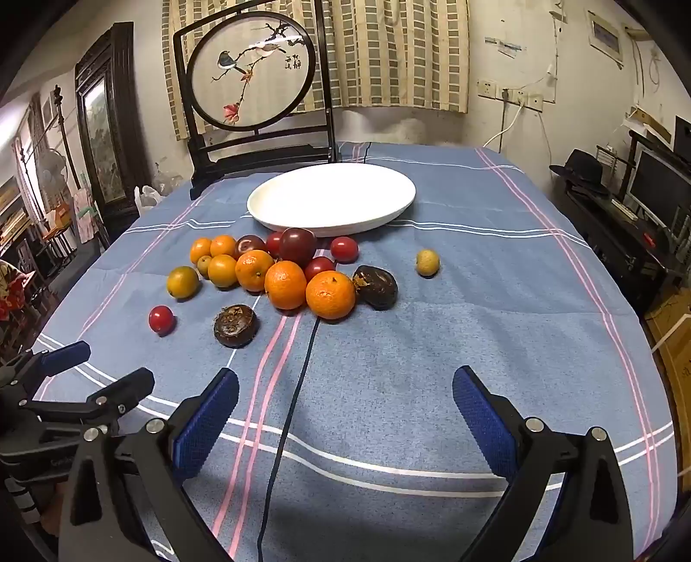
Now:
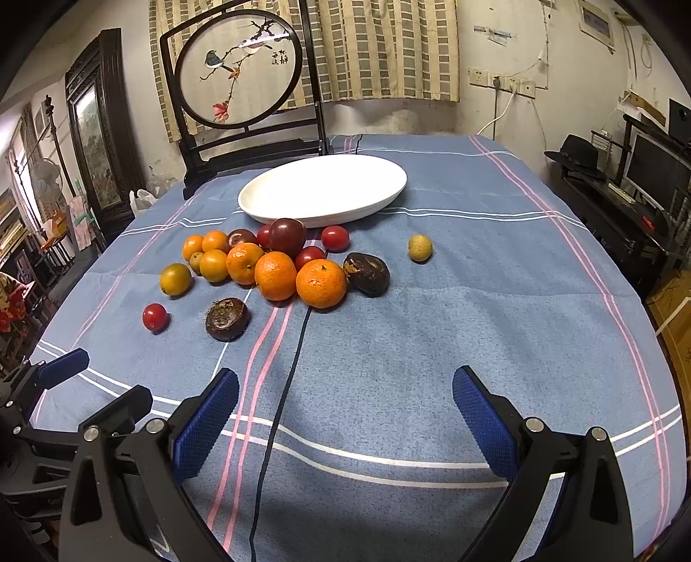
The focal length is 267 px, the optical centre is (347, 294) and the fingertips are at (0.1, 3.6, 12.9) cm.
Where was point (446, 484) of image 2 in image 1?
[447, 493]
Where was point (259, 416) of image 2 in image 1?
[268, 424]
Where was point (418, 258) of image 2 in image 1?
[425, 273]
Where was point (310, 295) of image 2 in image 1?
[319, 307]
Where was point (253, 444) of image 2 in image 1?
[262, 451]
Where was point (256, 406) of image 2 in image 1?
[265, 414]
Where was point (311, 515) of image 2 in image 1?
[317, 521]
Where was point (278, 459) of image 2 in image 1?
[288, 467]
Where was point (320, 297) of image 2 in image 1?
[329, 308]
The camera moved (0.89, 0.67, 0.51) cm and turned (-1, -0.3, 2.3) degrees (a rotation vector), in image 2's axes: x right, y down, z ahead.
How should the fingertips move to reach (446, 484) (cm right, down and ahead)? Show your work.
Match in image 1: (447, 493)
Lens distortion: too large to triangulate
Depth ≈ 12.1 cm
Right of the camera ≈ 6.0 cm
Down from the camera ≈ 11.4 cm
Offset = (right, down, depth) - fingertips = (6.0, 11.4, 12.1) - (0.1, 3.6, 12.9) = (5.9, 7.8, -0.8) cm
Between the fingers? no
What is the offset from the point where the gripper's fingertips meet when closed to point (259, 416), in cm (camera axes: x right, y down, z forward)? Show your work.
Match in image 1: (268, 424)
Lens distortion: too large to triangulate
Depth ≈ 15.3 cm
Right of the camera ≈ -5.7 cm
Down from the camera ≈ 7.9 cm
Offset = (right, down, depth) - fingertips = (-5.7, 7.9, 15.3) - (0.1, 3.6, 12.9) = (-5.8, 4.3, 2.4) cm
Between the fingers? no
